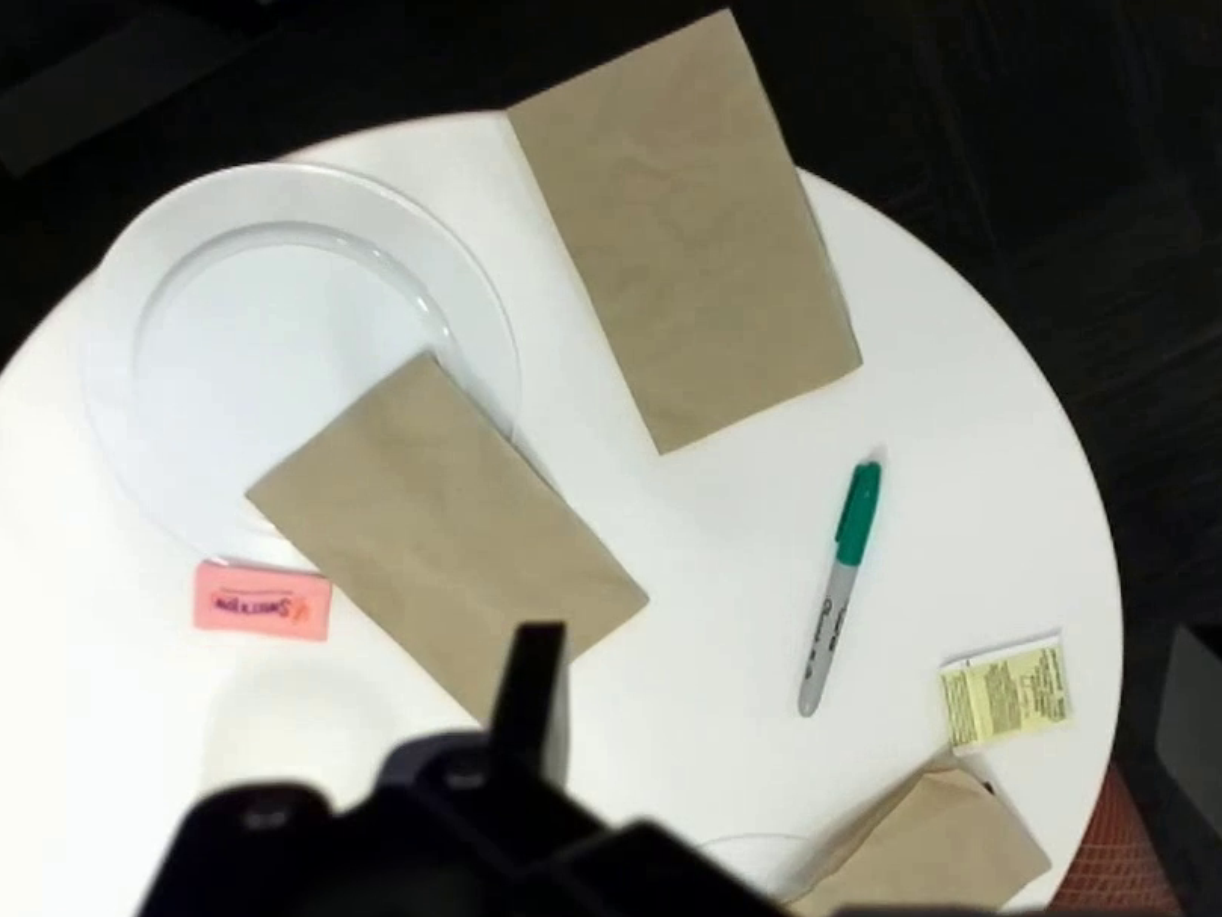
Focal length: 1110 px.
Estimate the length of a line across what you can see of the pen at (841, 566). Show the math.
Actual span: about 13.8 cm
Endpoints: (800, 714), (872, 461)
Span in the image = sqrt((872 - 800)^2 + (714 - 461)^2) = 263 px
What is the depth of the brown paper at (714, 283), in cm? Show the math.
Actual span: about 16.2 cm
Endpoints: (617, 60), (768, 406)
Span in the image = sqrt((768 - 617)^2 + (406 - 60)^2) = 378 px
Depth = focal length * actual span / span in the image = 1110 * 16.2 / 378 = 47.6 cm
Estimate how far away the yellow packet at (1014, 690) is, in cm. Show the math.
Actual span: about 6.5 cm
Endpoints: (947, 708), (1066, 678)
Span in the image = sqrt((1066 - 947)^2 + (708 - 678)^2) = 123 px
Depth = focal length * actual span / span in the image = 1110 * 6.5 / 123 = 58.7 cm
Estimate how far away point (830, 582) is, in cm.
55.0
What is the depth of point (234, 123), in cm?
110.9
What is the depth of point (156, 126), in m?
1.102
